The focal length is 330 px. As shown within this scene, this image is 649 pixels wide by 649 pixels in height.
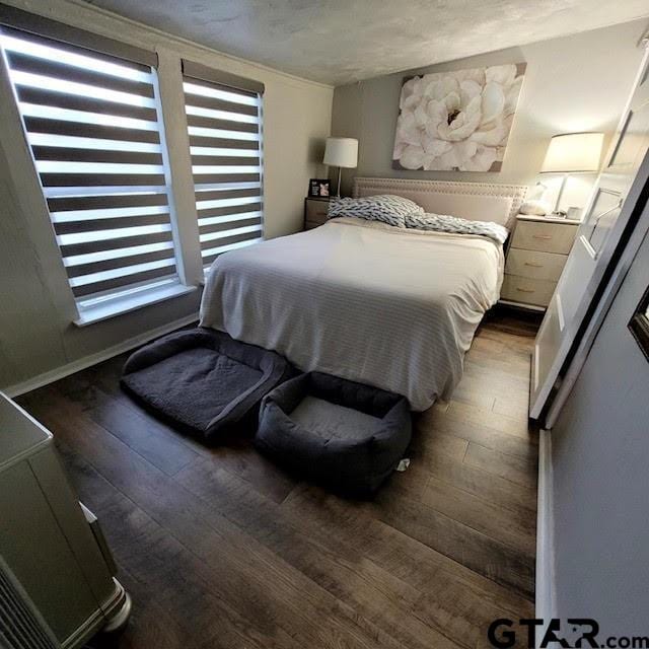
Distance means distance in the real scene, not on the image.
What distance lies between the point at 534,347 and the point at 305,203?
2.69 meters

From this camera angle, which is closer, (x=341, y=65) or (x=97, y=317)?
(x=97, y=317)

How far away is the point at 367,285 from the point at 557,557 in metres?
1.25

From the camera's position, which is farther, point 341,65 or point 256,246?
point 341,65

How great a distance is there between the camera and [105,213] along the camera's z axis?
2.11m

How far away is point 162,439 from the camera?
1605mm

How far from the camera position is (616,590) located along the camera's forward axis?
26.2 inches

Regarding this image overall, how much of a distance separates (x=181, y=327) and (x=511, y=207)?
3128 millimetres

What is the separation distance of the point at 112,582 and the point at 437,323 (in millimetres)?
1451

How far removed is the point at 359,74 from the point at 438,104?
847 millimetres

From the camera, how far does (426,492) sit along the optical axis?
4.55 feet

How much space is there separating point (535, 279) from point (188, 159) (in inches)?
118

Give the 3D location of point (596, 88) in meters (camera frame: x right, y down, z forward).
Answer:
(2.13, -1.85, 2.56)

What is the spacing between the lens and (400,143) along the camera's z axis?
338 centimetres

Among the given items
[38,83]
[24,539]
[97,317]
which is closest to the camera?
[24,539]

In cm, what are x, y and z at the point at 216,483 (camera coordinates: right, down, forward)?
(-46, 68, 140)

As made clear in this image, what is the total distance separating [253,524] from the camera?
124 cm

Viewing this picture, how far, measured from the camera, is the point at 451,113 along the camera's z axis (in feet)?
10.1

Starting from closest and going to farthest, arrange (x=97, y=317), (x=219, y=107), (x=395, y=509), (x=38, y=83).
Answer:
1. (x=395, y=509)
2. (x=38, y=83)
3. (x=97, y=317)
4. (x=219, y=107)

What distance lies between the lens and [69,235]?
1.97m

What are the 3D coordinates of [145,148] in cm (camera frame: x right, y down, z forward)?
(-121, -119, 221)

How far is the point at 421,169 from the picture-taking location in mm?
3385

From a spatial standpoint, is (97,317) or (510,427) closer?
(510,427)
